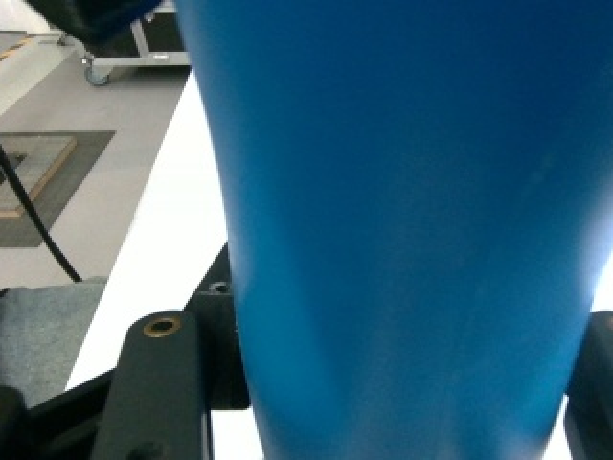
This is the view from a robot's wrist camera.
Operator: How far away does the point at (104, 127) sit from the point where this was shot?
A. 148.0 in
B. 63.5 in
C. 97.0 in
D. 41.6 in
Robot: B.
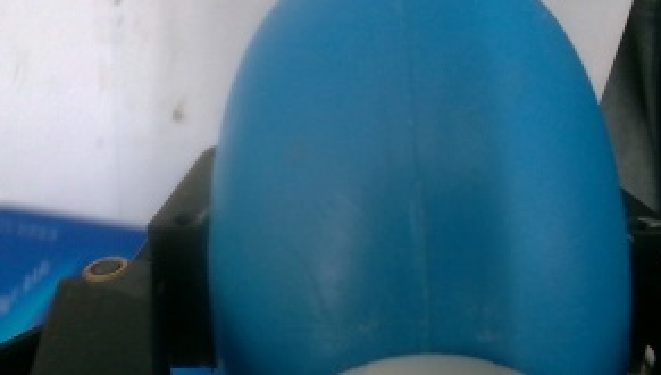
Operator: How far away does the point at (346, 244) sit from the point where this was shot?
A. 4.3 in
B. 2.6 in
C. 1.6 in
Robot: B.
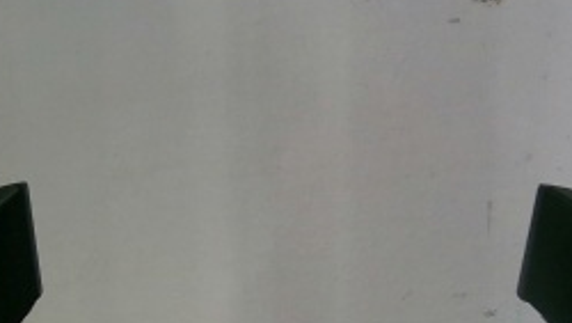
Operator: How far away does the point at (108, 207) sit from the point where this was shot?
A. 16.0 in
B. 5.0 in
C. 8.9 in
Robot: C.
